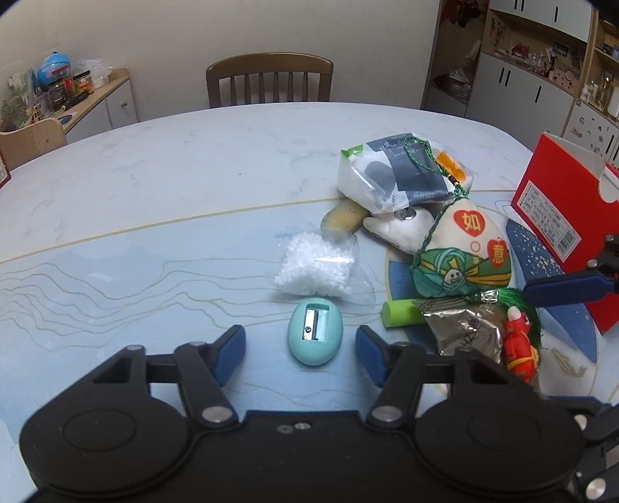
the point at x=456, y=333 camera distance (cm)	14.6
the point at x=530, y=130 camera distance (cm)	148.6
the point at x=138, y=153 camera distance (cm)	32.8
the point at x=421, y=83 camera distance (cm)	109.8
